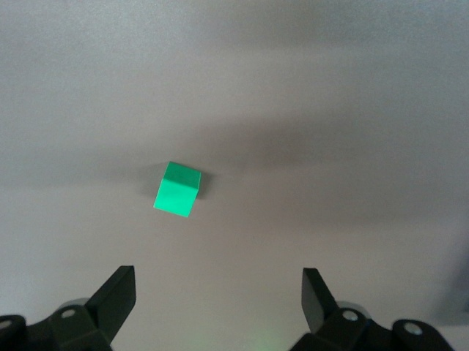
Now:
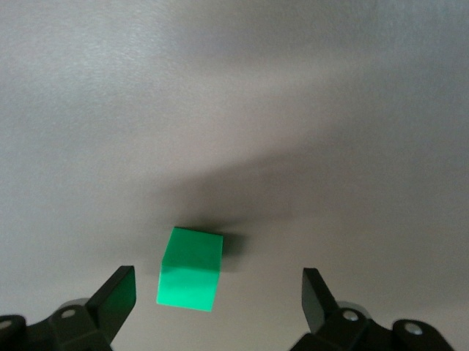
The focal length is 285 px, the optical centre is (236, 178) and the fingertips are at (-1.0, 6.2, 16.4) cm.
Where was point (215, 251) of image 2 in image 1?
[196, 179]
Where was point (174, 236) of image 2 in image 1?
[170, 167]
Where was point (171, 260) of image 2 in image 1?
[168, 179]
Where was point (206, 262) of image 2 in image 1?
[190, 183]
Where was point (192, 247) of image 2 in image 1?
[181, 175]
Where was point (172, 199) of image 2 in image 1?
[173, 142]
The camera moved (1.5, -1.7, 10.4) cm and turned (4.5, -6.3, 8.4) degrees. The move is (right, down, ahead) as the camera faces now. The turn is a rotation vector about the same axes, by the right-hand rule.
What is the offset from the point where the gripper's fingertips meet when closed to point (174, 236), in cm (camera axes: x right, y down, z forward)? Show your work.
In image 1: (170, 167)
Lens distortion: small
Corrected for the turn = (170, 167) rotated by (-4.5, 6.3, -8.4) degrees = (203, 197)
Shift in y = 197 - 236 = -39 px
Pixels from centre = 197 - 178 = 19 px
Depth = (focal length · move down - pixels from centre · move ahead) / shift = (285 · (-1.7) - 19 · 10.4) / (-39) = (-484.5 - 197.6) / (-39) = -682.1 / (-39) = 17.5 cm
Right of the camera = (x - centre x) · depth / focal length = (174 - 236) · 17.5 / 285 = -3.8 cm
Down from the camera = (y - centre y) · depth / focal length = (236 - 178) · 17.5 / 285 = 3.6 cm
Offset = (right, down, depth) - fingertips = (-3.8, 3.6, 17.5) - (-1.0, 6.2, 16.4) = (-2.8, -2.6, 1.1) cm
Would the fingertips close on that exact spot? no
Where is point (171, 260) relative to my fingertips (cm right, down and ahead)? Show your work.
In image 1: (168, 179)
Lens distortion: small
Corrected for the turn = (168, 179) rotated by (-4.5, 6.3, -8.4) degrees = (203, 209)
Shift in y = 209 - 260 = -51 px
Pixels from centre = 209 - 178 = 31 px
Depth = (focal length · move down - pixels from centre · move ahead) / shift = (285 · (-1.7) - 31 · 10.4) / (-51) = (-484.5 - 322.4) / (-51) = -806.9 / (-51) = 15.8 cm
Right of the camera = (x - centre x) · depth / focal length = (171 - 236) · 15.8 / 285 = -3.6 cm
Down from the camera = (y - centre y) · depth / focal length = (260 - 178) · 15.8 / 285 = 4.5 cm
Offset = (right, down, depth) - fingertips = (-3.6, 4.5, 15.8) - (-1.0, 6.2, 16.4) = (-2.6, -1.7, -0.6) cm
Would the fingertips close on that exact spot? maybe
